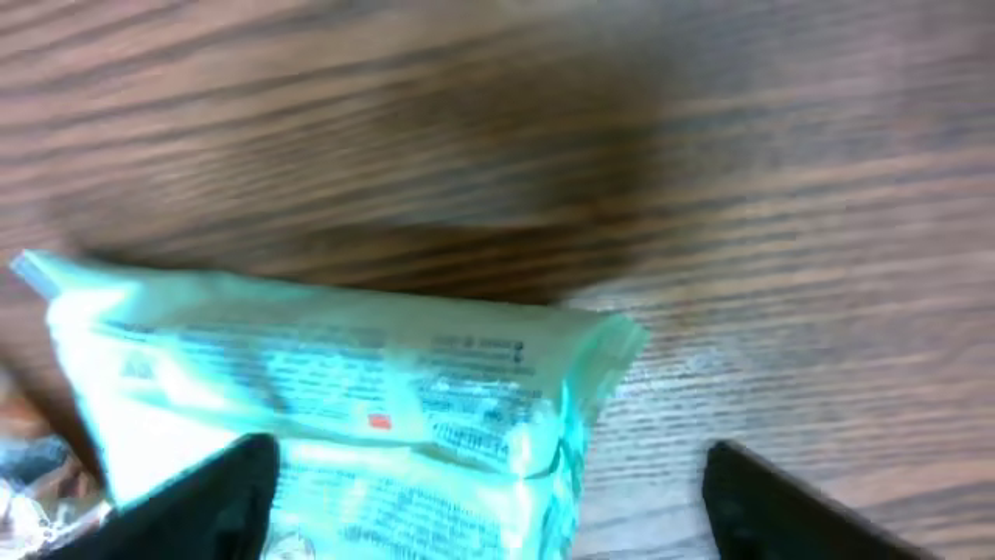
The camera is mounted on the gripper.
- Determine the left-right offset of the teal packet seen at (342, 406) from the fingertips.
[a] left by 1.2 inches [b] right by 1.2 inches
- a
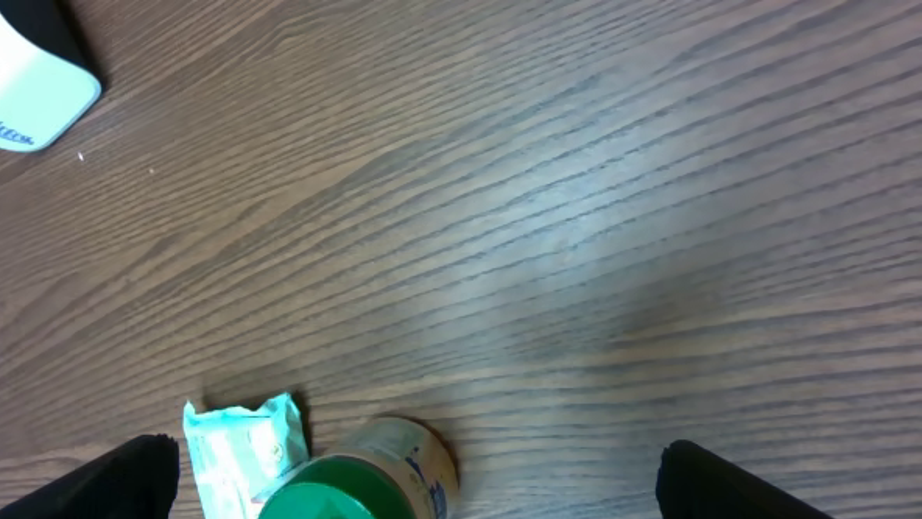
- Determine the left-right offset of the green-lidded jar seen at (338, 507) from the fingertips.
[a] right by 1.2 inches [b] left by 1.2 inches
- b
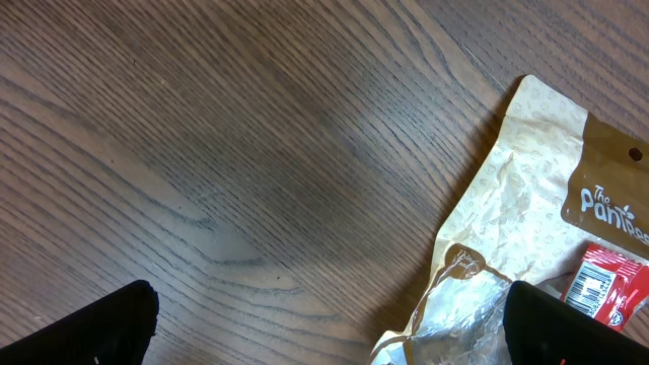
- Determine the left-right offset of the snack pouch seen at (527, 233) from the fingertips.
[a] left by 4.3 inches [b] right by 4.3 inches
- b
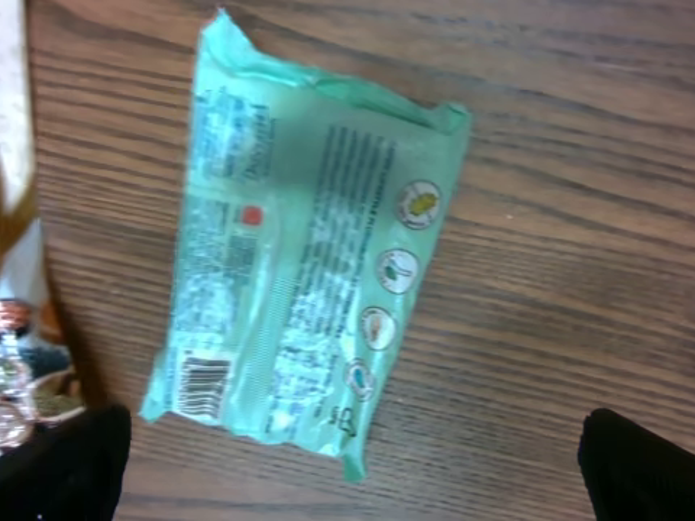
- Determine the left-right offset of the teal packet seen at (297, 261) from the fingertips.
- Left by 0.7 inches
